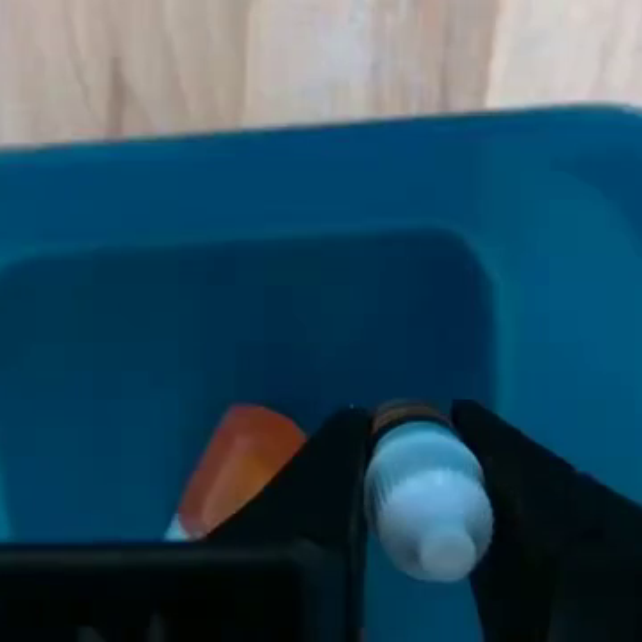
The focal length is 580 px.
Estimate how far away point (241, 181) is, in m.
0.12
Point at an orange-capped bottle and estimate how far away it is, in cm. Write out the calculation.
Position in the image: (239, 459)
Opposite edges: (177, 521), (279, 413)
Apparent span = √((279 - 177)² + (521 - 413)²) = 149 px
Physical span ≈ 3.3 cm
Distance from the camera = focal length × physical span / apparent span = 580 × 3.3 / 149 = 12.8 cm
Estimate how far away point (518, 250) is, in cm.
12.6
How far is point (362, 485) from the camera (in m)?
0.07
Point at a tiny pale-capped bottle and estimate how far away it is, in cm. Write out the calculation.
Position in the image: (425, 503)
Opposite edges: (406, 421), (448, 581)
Apparent span = √((448 - 406)² + (581 - 421)²) = 165 px
Physical span ≈ 2.2 cm
Distance from the camera = focal length × physical span / apparent span = 580 × 2.2 / 165 = 7.7 cm
